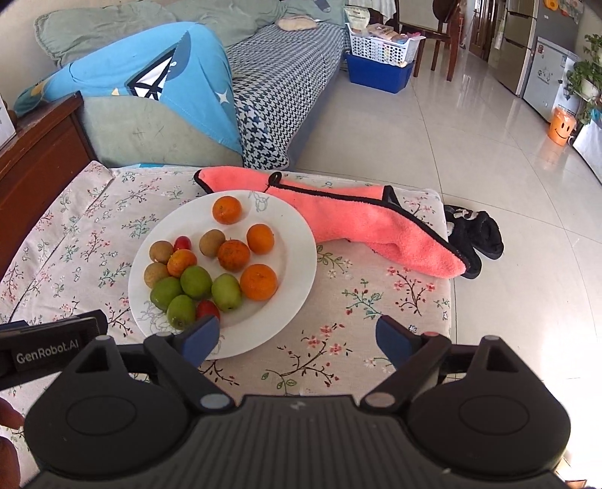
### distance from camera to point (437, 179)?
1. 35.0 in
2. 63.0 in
1

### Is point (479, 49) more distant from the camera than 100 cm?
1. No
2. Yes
2

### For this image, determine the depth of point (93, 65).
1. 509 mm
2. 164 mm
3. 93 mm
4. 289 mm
4

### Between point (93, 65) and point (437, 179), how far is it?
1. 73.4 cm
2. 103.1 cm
2

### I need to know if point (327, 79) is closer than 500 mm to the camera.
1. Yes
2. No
2

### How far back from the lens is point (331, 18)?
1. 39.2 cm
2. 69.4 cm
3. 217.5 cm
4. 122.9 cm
4

